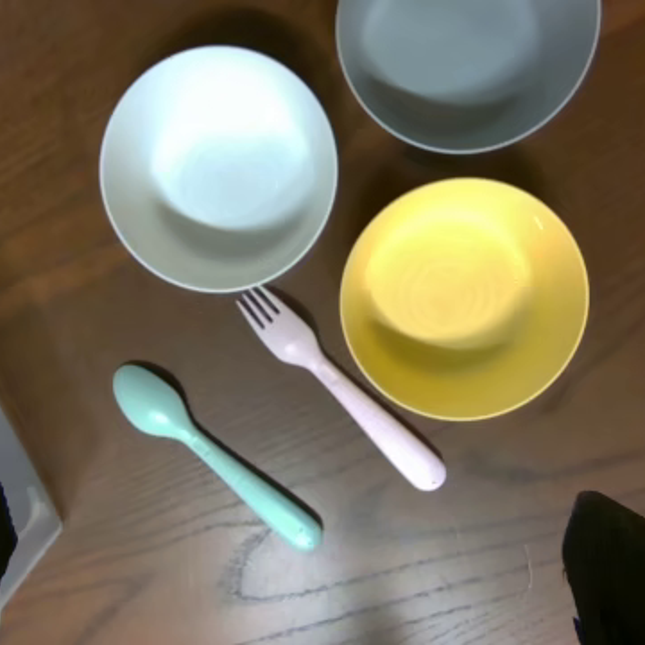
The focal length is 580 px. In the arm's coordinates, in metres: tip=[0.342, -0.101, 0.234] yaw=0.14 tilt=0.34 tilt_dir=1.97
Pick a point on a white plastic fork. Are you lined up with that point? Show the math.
White plastic fork: at (278, 325)
Going straight down, the gripper lands at: (319, 341)
Gap right in the image ≈ -0.024 m
Gap up in the image ≈ 0.009 m
Image right, in the arm's axes = (cos(yaw), sin(yaw)) = (cos(0.14), sin(0.14)) = (0.990, 0.140)
Image up, in the arm's axes = (-sin(yaw), cos(yaw)) = (-0.140, 0.990)
Move = gap right · image right + gap up · image up = -0.024 · (0.990, 0.140) + 0.009 · (-0.140, 0.990) = (-0.025, 0.006) m
Goal = tip + move = (0.342, -0.101) + (-0.025, 0.006) = (0.317, -0.095) m
Length of the move = √((-0.025)² + 0.006²) = 0.026 m
Lined up (within 0.02 m)? 0.026 ≥ 0.02, so no
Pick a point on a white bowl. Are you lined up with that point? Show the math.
White bowl: at (219, 146)
Going straight down, the gripper lands at: (319, 341)
Gap right in the image ≈ -0.058 m
Gap up in the image ≈ 0.110 m
Image right, in the arm's axes = (cos(yaw), sin(yaw)) = (cos(0.14), sin(0.14)) = (0.990, 0.140)
Image up, in the arm's axes = (-sin(yaw), cos(yaw)) = (-0.140, 0.990)
Move = gap right · image right + gap up · image up = -0.058 · (0.990, 0.140) + 0.110 · (-0.140, 0.990) = (-0.073, 0.101) m
Goal = tip + move = (0.342, -0.101) + (-0.073, 0.101) = (0.269, 0.000) m
Length of the move = √((-0.073)² + 0.101²) = 0.125 m
Lined up (within 0.02 m)? 0.125 ≥ 0.02, so no
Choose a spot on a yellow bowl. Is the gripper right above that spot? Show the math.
Yellow bowl: at (466, 271)
Going straight down, the gripper lands at: (319, 341)
Gap right in the image ≈ 0.081 m
Gap up in the image ≈ 0.040 m
Image right, in the arm's axes = (cos(yaw), sin(yaw)) = (cos(0.14), sin(0.14)) = (0.990, 0.140)
Image up, in the arm's axes = (-sin(yaw), cos(yaw)) = (-0.140, 0.990)
Move = gap right · image right + gap up · image up = 0.081 · (0.990, 0.140) + 0.040 · (-0.140, 0.990) = (0.075, 0.051) m
Goal = tip + move = (0.342, -0.101) + (0.075, 0.051) = (0.417, -0.050) m
Length of the move = √(0.075² + 0.051²) = 0.091 m
Lined up (within 0.02 m)? 0.091 ≥ 0.02, so no
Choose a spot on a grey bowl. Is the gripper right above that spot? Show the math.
Grey bowl: at (466, 68)
Going straight down, the gripper lands at: (319, 341)
Gap right in the image ≈ 0.077 m
Gap up in the image ≈ 0.149 m
Image right, in the arm's axes = (cos(yaw), sin(yaw)) = (cos(0.14), sin(0.14)) = (0.990, 0.140)
Image up, in the arm's axes = (-sin(yaw), cos(yaw)) = (-0.140, 0.990)
Move = gap right · image right + gap up · image up = 0.077 · (0.990, 0.140) + 0.149 · (-0.140, 0.990) = (0.055, 0.158) m
Goal = tip + move = (0.342, -0.101) + (0.055, 0.158) = (0.397, 0.057) m
Length of the move = √(0.055² + 0.158²) = 0.167 m
Lined up (within 0.02 m)? 0.167 ≥ 0.02, so no
